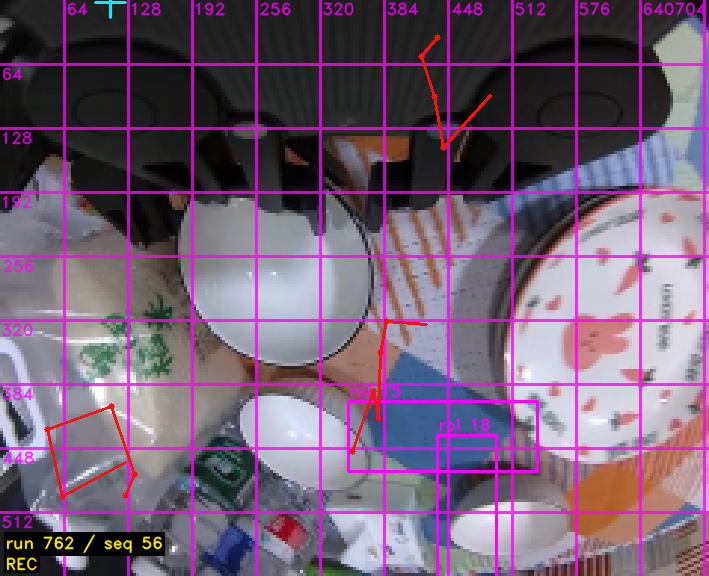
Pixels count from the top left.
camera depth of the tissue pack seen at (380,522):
29.0 centimeters
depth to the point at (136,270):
21.1 centimeters
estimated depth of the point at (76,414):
16.9 centimeters
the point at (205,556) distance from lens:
21.5 centimeters
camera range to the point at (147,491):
20.1 centimeters
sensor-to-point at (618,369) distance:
17.6 centimeters
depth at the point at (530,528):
24.7 centimeters
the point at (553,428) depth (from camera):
19.3 centimeters
